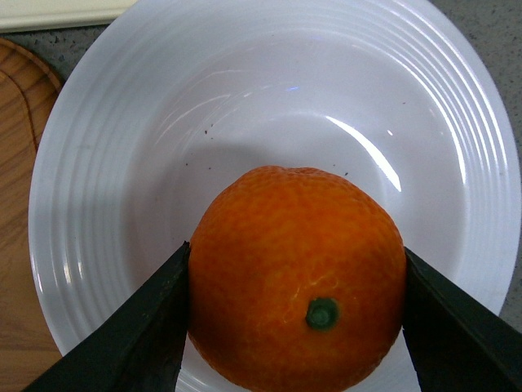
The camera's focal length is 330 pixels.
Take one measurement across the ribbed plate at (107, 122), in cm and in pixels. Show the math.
Real size ≈ 20.1 cm
Opposite edges: (32, 183), (514, 139)
Apparent size = √((514 - 32)² + (183 - 139)²) = 484 px
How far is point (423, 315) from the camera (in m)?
0.08
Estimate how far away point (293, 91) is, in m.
0.15
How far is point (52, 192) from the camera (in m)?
0.11
